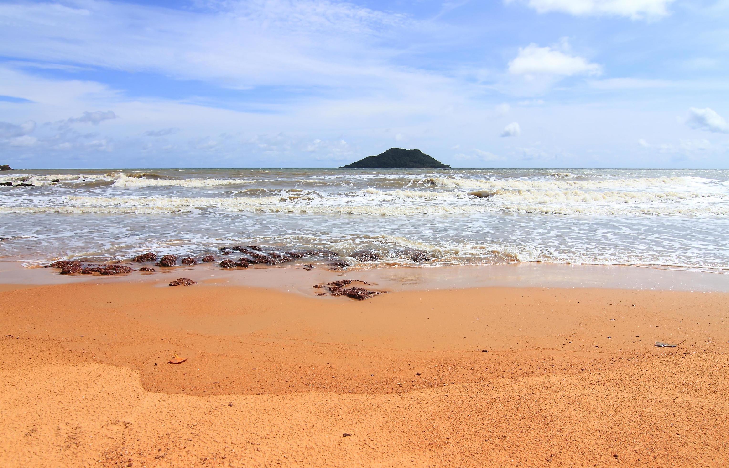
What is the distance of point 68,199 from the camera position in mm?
17094

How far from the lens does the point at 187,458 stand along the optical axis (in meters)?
1.86

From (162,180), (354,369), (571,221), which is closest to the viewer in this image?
(354,369)

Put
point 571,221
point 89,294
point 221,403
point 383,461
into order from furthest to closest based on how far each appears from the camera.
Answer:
1. point 571,221
2. point 89,294
3. point 221,403
4. point 383,461

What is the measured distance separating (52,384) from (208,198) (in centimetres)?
1543

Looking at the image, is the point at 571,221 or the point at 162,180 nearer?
the point at 571,221

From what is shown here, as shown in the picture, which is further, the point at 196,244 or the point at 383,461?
the point at 196,244

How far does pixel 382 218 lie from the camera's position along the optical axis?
457 inches

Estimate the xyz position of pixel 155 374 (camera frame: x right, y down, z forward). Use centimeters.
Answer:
(-146, 98, 280)

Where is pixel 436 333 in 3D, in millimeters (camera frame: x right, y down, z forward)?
(663, 918, 3693)

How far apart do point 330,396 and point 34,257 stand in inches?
283

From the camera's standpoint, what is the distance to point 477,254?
7.03 m

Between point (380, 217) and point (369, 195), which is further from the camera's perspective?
point (369, 195)

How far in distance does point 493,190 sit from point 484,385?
714 inches

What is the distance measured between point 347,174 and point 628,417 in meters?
34.5

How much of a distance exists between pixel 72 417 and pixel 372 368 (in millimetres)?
1819

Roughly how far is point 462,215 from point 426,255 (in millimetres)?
5479

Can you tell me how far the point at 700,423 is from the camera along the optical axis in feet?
7.12

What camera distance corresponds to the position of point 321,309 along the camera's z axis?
173 inches

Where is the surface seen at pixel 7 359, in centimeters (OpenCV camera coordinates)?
(-257, 91, 289)

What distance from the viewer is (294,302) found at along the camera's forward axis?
463 cm

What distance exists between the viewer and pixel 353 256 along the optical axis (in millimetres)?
6887

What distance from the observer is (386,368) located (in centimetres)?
297
